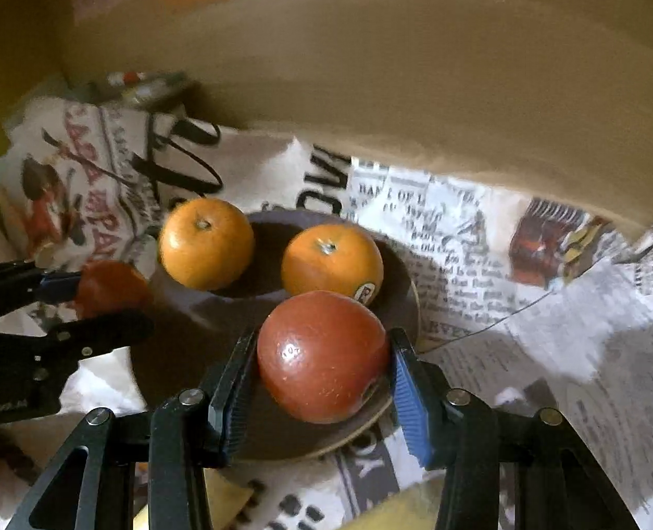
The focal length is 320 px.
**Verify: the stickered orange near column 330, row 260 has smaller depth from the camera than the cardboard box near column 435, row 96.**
Yes

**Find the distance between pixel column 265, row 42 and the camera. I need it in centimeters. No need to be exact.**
23 cm

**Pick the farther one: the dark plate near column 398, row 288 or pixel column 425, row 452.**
The dark plate near column 398, row 288

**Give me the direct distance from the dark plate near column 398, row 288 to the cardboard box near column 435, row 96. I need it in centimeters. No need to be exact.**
15 cm

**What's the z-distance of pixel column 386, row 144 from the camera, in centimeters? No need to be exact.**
27 cm

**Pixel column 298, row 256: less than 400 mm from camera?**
Yes

